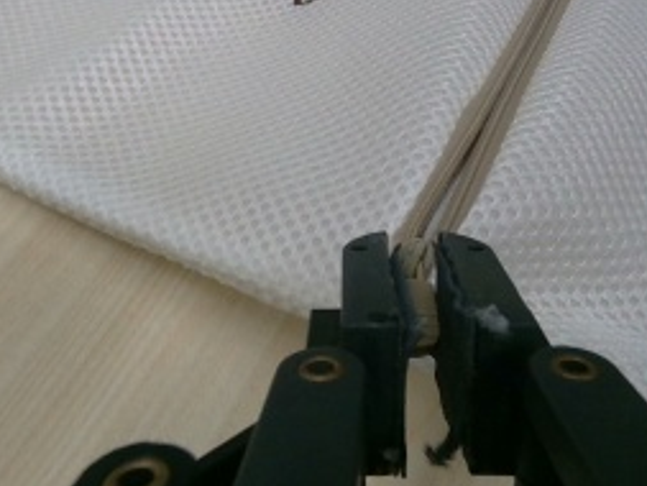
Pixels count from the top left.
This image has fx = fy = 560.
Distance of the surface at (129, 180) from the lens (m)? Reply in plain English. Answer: From the viewpoint of this photo, the surface at (129, 180) is 0.178 m away.
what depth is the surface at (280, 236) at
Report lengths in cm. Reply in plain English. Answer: From the lens, the surface at (280, 236) is about 16.2 cm away.
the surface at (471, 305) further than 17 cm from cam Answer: no
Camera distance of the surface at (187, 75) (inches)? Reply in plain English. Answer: The surface at (187, 75) lies at roughly 7.9 in from the camera.
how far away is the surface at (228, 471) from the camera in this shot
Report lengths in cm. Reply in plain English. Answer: The camera is separated from the surface at (228, 471) by 6.7 cm.
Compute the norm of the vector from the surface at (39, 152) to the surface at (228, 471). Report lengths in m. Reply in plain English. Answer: Measured point to point, the surface at (39, 152) and the surface at (228, 471) are 0.149 m apart.
